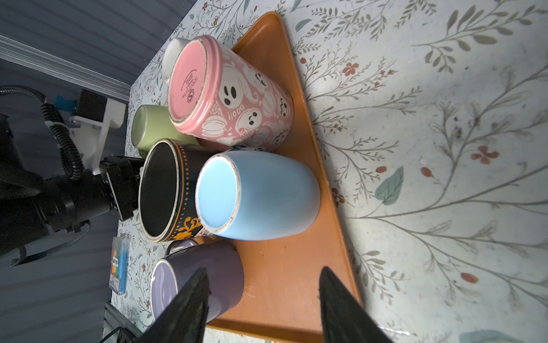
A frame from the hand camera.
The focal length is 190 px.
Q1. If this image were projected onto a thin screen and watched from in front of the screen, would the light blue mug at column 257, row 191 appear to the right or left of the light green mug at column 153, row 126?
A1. Right

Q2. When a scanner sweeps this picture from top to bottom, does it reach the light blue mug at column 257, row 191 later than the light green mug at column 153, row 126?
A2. Yes

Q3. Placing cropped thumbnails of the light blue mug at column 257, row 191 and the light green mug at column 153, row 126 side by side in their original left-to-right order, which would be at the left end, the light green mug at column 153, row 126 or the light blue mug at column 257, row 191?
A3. The light green mug

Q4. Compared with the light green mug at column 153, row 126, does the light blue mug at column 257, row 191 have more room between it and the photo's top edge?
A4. Yes

